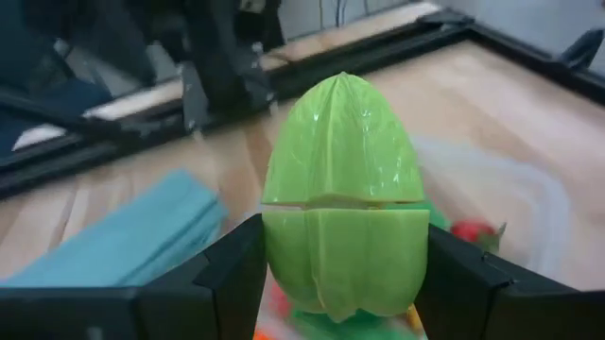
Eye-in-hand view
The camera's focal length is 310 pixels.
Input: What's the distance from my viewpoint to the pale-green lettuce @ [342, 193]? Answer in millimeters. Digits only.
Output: 84
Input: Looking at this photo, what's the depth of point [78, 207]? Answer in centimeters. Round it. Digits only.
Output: 36
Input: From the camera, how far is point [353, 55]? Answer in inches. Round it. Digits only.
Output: 18
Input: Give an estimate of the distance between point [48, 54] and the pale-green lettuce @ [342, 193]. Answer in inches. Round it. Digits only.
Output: 77
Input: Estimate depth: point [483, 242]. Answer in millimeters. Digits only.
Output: 210
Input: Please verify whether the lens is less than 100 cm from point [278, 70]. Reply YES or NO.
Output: YES
